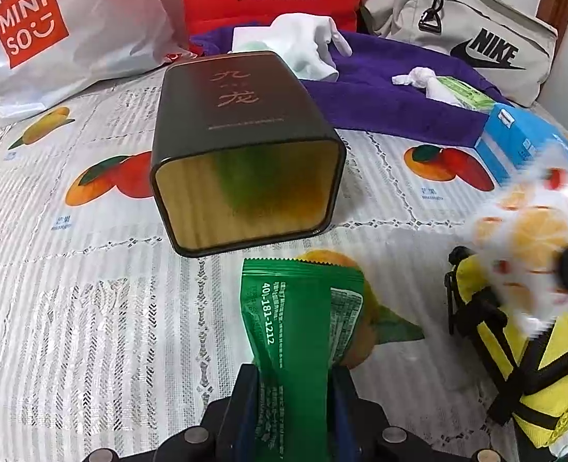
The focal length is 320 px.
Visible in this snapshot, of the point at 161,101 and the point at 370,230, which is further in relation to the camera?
the point at 370,230

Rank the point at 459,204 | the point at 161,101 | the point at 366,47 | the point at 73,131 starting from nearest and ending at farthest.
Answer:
1. the point at 161,101
2. the point at 459,204
3. the point at 73,131
4. the point at 366,47

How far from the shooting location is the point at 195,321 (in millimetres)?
134

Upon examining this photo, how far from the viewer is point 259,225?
6.10 inches

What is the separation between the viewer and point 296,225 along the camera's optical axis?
16.1 cm

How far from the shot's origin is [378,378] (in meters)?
0.119

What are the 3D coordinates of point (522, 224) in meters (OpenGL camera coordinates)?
(0.097, 0.008, -0.104)

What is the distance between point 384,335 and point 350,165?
4.79 inches

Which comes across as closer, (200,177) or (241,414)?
(241,414)

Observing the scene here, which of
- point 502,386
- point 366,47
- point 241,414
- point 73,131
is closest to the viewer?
point 241,414

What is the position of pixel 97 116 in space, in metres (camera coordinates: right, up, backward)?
(-0.182, 0.123, -0.264)

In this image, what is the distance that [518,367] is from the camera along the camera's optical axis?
99 mm

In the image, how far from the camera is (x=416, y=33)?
0.355 meters

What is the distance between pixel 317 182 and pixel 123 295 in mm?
108

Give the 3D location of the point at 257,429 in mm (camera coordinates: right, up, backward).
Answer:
(-10, -67, -93)

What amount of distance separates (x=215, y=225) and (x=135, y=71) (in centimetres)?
29.9

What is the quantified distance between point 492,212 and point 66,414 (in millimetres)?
207

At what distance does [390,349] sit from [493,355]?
0.048 metres

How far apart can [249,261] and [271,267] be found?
0.012 metres

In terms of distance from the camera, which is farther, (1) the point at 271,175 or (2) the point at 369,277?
(2) the point at 369,277

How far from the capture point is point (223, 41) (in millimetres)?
328

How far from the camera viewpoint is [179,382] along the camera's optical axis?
115 mm

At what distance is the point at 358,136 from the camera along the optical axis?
240mm
